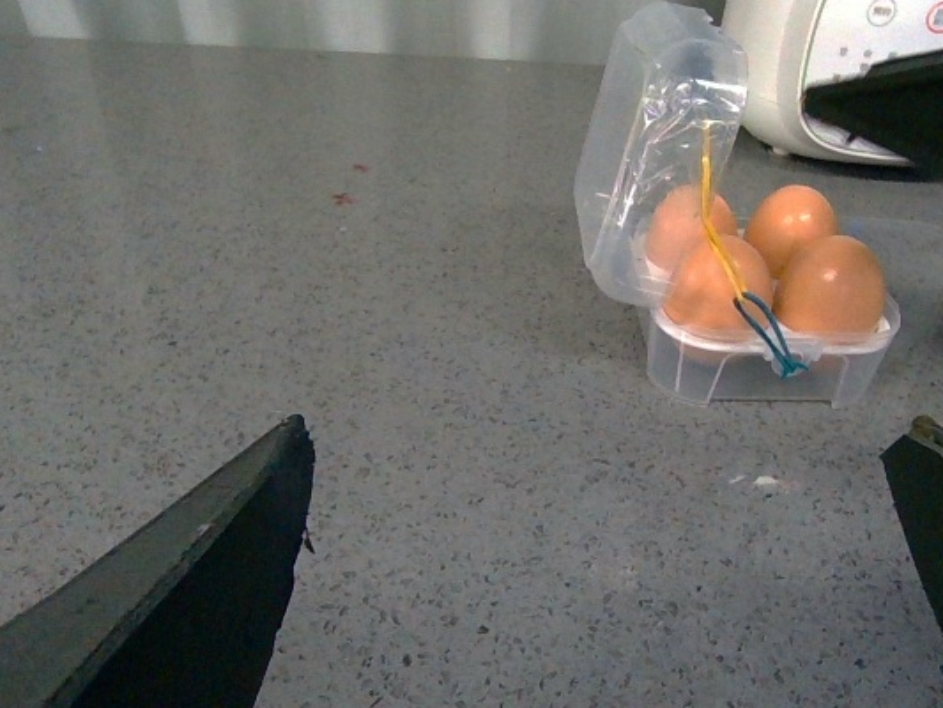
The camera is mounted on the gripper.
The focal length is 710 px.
If this photo were rotated 180 degrees, would the box at pixel <706, 369> end up right of centre?
Answer: no
Ignoring the half of the frame that the white appliance at pixel <892, 2> is missing from, which half remains to look at, left or right?
Answer: right
